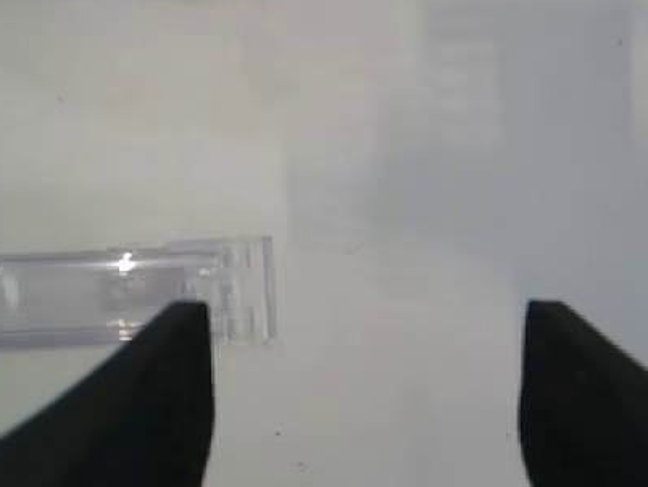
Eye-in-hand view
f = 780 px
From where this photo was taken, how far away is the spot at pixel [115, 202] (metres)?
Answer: About 0.286 metres
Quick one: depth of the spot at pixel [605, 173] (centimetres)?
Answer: About 28.3 centimetres
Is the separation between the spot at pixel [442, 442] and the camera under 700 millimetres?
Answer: Yes
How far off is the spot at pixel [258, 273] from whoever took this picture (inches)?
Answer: About 11.5 inches
